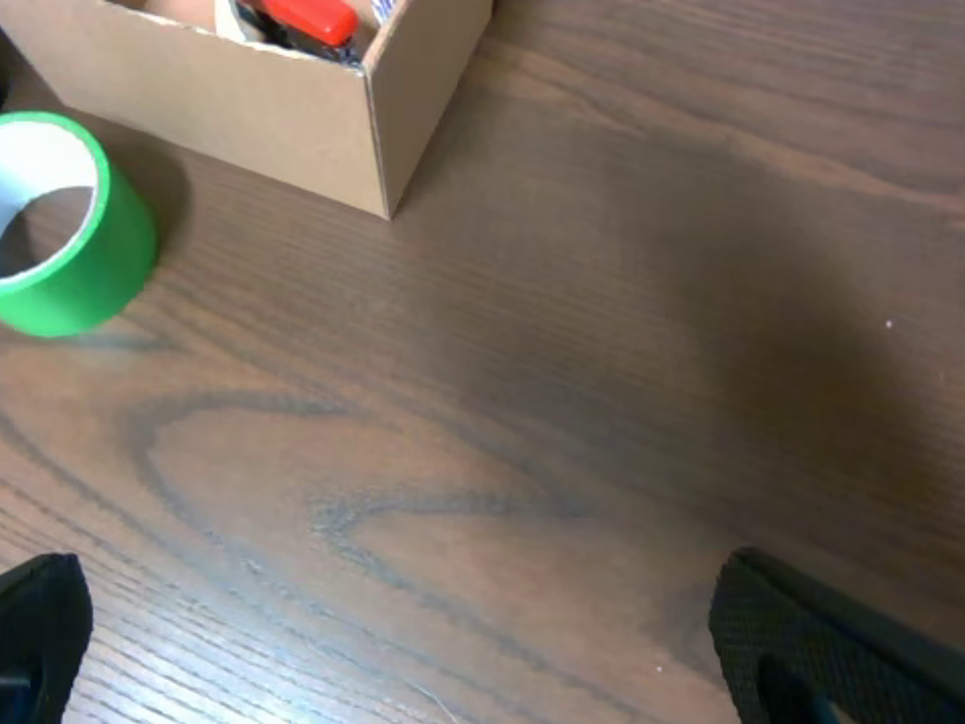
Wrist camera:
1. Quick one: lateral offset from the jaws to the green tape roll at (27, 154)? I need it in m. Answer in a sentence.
The sideways correction needed to align the end effector with the green tape roll at (27, 154) is 0.174 m to the left.
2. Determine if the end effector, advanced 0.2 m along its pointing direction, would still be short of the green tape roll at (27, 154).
Yes.
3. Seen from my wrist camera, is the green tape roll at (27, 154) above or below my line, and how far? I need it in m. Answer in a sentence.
In the tool frame, the up-or-down offset from the tool line to the green tape roll at (27, 154) is 0.033 m up.
